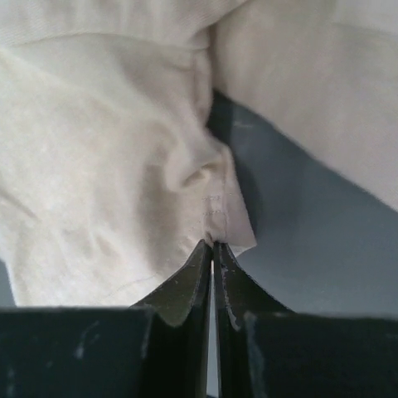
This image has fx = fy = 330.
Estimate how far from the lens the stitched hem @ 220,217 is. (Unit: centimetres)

Roughly 14.5 cm.

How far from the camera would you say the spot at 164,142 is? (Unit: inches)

Roughly 5.5 in.

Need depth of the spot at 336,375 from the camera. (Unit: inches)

Roughly 1.1 in.

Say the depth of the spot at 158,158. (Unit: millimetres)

Roughly 144 mm.

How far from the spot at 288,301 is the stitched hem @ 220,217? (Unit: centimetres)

Roughly 5.7 cm.

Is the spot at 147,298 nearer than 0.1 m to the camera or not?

Yes.

